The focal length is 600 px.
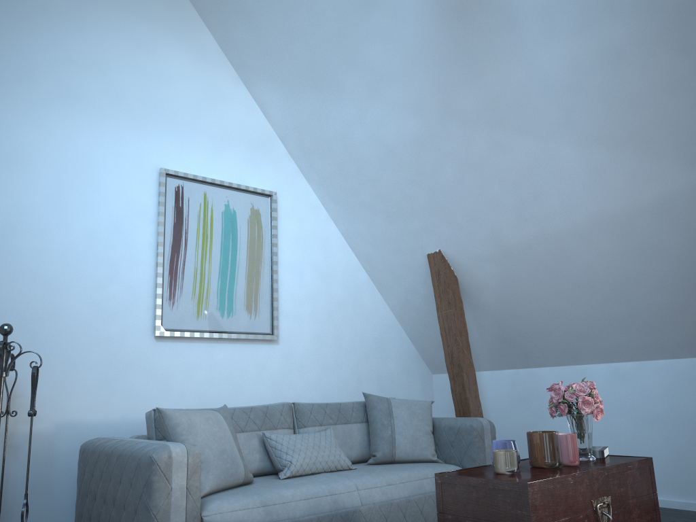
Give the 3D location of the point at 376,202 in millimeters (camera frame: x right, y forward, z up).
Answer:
(230, 4792, 462)

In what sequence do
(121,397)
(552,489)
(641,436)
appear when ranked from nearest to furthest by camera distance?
(552,489) < (121,397) < (641,436)

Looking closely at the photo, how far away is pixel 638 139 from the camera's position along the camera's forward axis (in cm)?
334

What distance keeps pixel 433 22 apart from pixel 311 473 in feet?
9.17

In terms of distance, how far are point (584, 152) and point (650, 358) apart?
5.16ft

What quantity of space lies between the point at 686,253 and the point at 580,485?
1954 millimetres

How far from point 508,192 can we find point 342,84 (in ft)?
4.59

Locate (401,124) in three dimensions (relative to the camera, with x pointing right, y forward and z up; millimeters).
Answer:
(373, 4217, 954)

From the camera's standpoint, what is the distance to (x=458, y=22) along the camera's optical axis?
355 cm

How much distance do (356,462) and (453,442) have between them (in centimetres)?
66

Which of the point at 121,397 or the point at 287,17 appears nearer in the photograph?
the point at 121,397

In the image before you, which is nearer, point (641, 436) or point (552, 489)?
point (552, 489)

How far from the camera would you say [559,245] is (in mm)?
4032

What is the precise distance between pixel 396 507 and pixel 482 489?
139cm

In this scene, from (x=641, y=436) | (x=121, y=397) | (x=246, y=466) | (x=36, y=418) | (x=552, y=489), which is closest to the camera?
(x=552, y=489)

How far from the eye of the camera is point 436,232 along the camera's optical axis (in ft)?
15.1

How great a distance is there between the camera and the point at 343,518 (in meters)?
3.18

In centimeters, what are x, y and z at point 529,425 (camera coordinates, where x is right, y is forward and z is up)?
(145, 480, -131)

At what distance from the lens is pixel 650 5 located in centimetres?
294

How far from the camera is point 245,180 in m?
4.73

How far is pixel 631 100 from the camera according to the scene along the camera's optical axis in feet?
10.6

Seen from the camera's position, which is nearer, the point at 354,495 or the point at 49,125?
the point at 354,495

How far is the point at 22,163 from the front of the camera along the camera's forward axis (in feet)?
12.2
